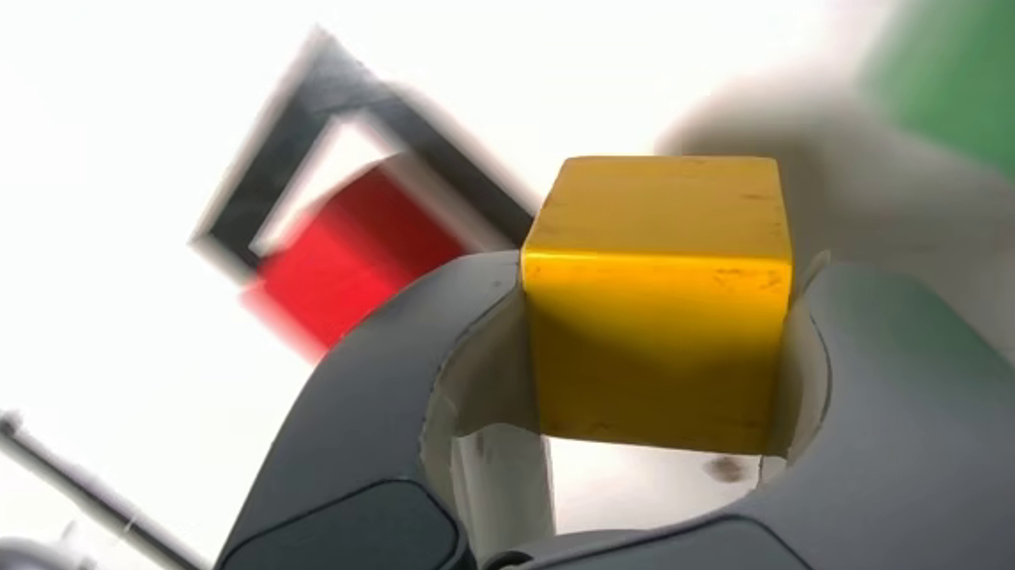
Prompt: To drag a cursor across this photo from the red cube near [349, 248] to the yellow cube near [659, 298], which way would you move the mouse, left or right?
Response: right

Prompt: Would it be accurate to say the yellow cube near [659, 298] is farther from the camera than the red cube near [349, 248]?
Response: no

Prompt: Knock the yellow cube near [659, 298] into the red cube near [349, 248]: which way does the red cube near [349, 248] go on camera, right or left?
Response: left

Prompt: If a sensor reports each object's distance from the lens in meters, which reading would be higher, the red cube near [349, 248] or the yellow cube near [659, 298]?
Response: the red cube

